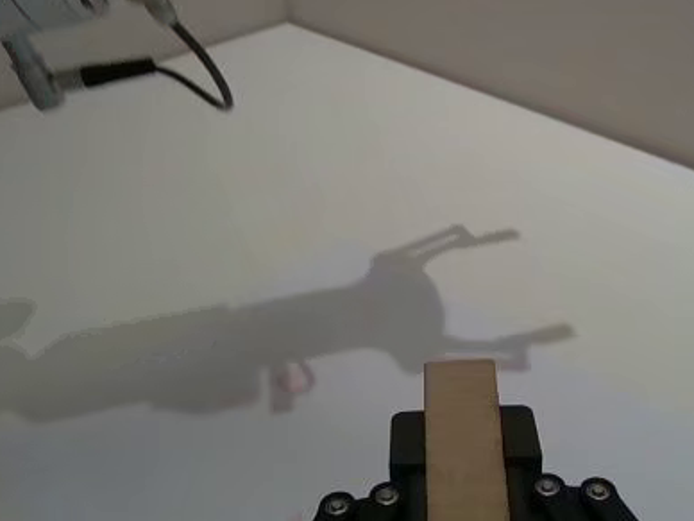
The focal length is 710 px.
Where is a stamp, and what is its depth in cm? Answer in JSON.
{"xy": [464, 464], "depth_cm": 15.0}
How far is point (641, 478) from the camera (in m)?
0.280
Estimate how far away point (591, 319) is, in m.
0.353
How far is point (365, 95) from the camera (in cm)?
58.3
